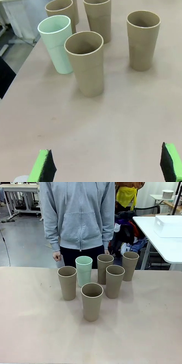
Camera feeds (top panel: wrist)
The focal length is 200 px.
The range from the camera to the tan cups at (85, 62) is 423 mm.
Looking through the camera, pixel (129, 90) is about 536 mm away.
For pixel (132, 27) versus pixel (30, 101), the deeper object is pixel (30, 101).
Of the two, pixel (78, 167) and the mint cup at (56, 44), the one nearest the camera is pixel (78, 167).
